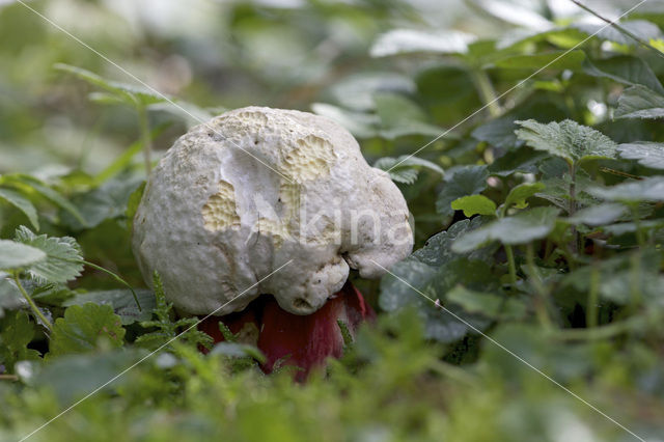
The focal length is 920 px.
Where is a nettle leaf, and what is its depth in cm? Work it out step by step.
Position in the image: (115, 86)
Endpoints: (54, 65), (164, 101)
Apparent span = √((164 - 54)² + (101 - 65)²) = 116 px
Real span ≈ 7.7 cm
Depth = focal length · real span / apparent span = 920 · 7.7 / 116 = 61.1 cm
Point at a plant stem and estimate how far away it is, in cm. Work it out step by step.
Position in the image: (573, 205)
Endpoints: (572, 163), (575, 252)
Apparent span = √((575 - 572)² + (252 - 163)²) = 89 px
Real span ≈ 4.8 cm
Depth = focal length · real span / apparent span = 920 · 4.8 / 89 = 49.6 cm
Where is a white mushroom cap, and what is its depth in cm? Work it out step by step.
Position in the image: (266, 213)
Endpoints: (135, 223), (405, 202)
Apparent span = √((405 - 135)² + (223 - 202)²) = 271 px
Real span ≈ 14.6 cm
Depth = focal length · real span / apparent span = 920 · 14.6 / 271 = 49.6 cm
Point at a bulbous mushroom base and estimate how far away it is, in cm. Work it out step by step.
Position in the image: (296, 330)
Endpoints: (198, 328), (375, 315)
Apparent span = √((375 - 198)² + (328 - 315)²) = 177 px
Real span ≈ 9.8 cm
Depth = focal length · real span / apparent span = 920 · 9.8 / 177 = 50.9 cm
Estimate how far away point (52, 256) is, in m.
0.502
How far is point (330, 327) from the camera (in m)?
0.508
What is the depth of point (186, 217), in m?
0.491
